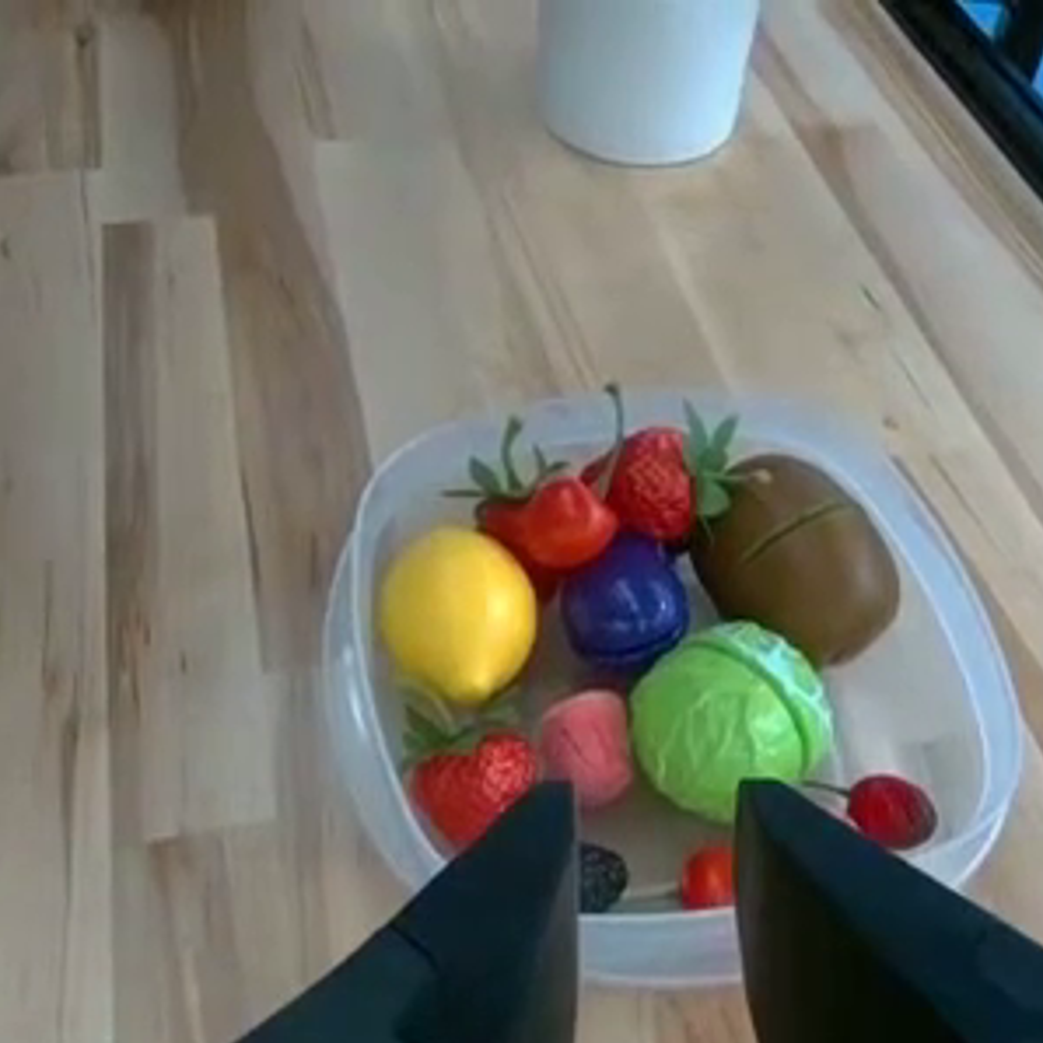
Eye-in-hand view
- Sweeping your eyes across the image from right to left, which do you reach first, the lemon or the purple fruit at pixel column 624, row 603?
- The purple fruit
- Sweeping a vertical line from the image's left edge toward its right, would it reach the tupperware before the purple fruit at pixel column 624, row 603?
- No
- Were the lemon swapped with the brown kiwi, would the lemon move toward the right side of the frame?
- Yes
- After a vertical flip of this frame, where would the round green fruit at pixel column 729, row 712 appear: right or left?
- Right
